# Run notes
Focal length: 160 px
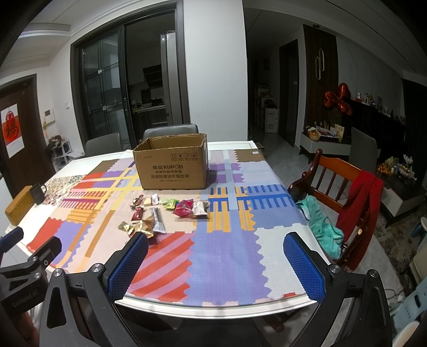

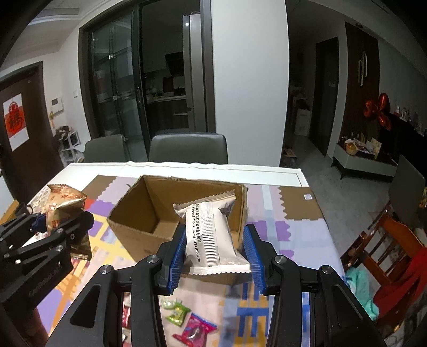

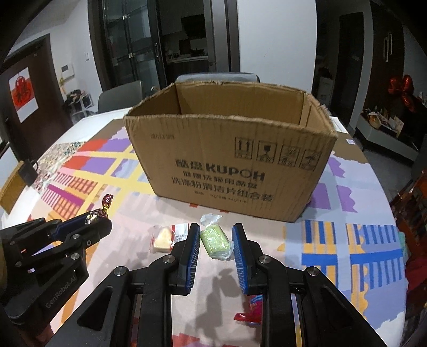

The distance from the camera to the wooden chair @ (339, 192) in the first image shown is 580 millimeters.
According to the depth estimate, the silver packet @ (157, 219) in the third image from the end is 411 millimeters from the camera.
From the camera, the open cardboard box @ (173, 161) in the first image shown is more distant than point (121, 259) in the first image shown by 416 millimeters.
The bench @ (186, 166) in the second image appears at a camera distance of 682 millimeters.
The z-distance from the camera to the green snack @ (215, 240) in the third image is 112 millimeters.
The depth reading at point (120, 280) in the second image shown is 60 millimeters.
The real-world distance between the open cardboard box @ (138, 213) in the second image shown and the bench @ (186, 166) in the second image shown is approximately 373 millimeters.
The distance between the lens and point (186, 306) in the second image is 248 millimeters.
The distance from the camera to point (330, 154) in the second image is 2114 millimeters.
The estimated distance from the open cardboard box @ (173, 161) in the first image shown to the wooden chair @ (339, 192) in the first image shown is 692 millimeters.
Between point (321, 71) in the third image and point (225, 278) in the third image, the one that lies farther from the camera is point (321, 71) in the third image.
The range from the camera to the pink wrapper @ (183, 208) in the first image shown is 428 millimeters.
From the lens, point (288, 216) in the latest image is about 208 millimeters away.
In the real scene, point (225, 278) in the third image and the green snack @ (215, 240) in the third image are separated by 101 millimeters, point to point.
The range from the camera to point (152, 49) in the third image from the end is 2574 millimeters.
